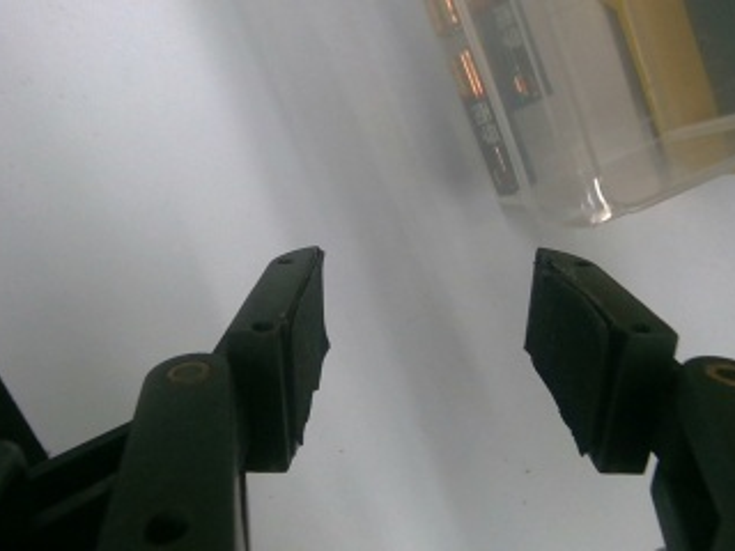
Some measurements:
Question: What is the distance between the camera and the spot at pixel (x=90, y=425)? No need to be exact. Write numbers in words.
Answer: eight inches

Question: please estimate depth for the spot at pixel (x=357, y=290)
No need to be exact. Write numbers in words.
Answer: eight inches

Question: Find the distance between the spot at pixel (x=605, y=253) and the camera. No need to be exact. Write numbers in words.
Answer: eight inches

